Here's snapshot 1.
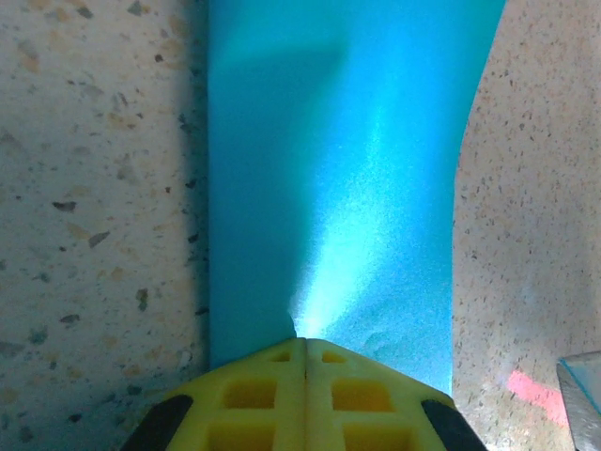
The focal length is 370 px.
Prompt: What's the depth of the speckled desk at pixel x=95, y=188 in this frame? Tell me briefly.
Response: Depth: 0.064 meters.

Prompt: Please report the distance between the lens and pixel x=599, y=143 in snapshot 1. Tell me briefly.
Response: Estimated at 0.227 meters.

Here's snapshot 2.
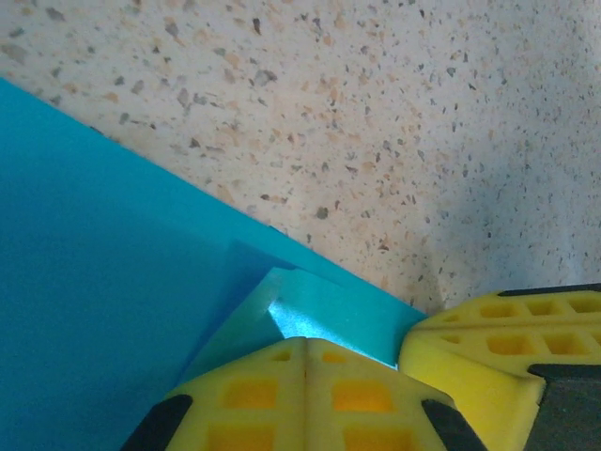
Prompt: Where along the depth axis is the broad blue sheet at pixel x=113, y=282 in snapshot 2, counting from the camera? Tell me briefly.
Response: Approximately 0.070 meters.

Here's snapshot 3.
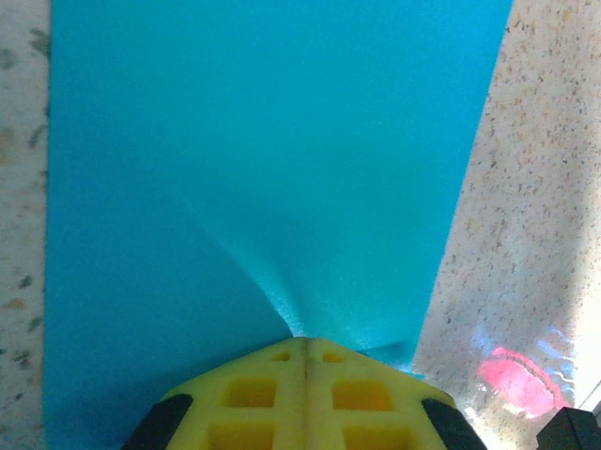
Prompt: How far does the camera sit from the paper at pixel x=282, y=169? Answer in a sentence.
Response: It's roughly 0.078 meters from the lens.

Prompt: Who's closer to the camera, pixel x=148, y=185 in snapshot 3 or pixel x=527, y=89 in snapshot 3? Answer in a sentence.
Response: Pixel x=148, y=185 in snapshot 3 is closer to the camera.

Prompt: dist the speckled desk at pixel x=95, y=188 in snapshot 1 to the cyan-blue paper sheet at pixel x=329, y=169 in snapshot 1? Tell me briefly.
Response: Roughly 0.053 meters.

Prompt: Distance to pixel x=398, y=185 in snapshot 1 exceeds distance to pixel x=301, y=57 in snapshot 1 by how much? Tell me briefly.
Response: About 0.026 meters further away.

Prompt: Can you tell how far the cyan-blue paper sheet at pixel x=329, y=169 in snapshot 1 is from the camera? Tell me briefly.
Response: Roughly 0.094 meters from the viewpoint.

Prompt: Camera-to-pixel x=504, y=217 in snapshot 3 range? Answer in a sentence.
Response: That's 0.142 meters.

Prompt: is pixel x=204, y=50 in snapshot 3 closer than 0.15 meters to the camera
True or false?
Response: true

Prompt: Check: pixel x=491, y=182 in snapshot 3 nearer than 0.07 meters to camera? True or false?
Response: false

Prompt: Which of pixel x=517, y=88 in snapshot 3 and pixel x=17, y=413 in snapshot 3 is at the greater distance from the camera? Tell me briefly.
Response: Farther: pixel x=517, y=88 in snapshot 3

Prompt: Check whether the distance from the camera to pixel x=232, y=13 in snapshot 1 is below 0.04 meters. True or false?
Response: false

